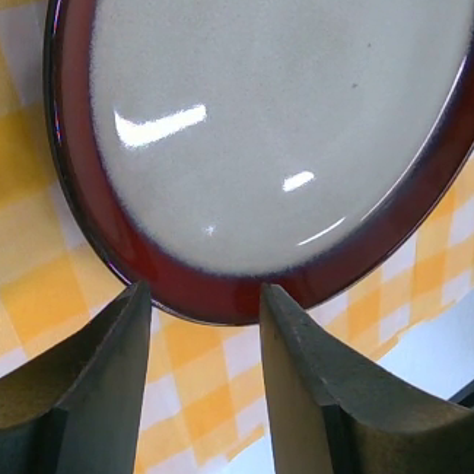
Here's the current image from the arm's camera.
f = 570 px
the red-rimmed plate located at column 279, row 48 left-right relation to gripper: Right.
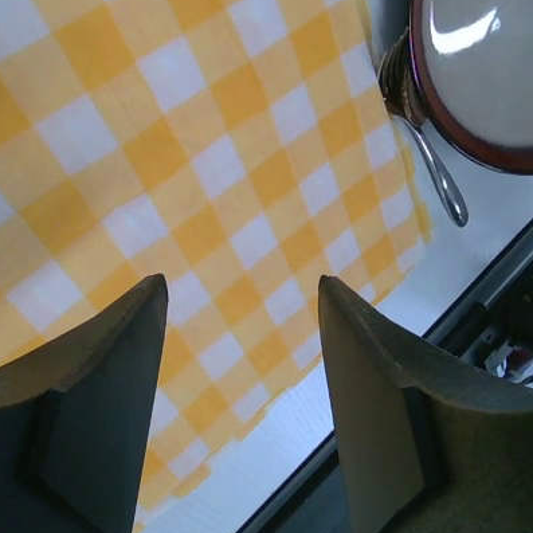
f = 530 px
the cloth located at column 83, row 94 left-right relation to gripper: Left.
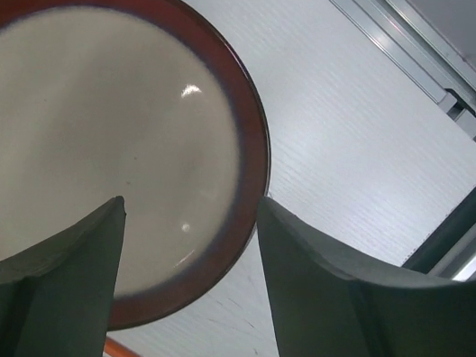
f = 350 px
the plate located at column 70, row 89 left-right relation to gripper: Left.
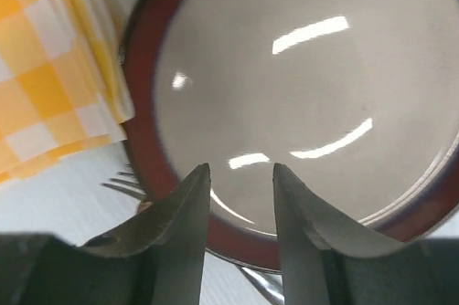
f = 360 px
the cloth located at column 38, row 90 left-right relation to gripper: Left.
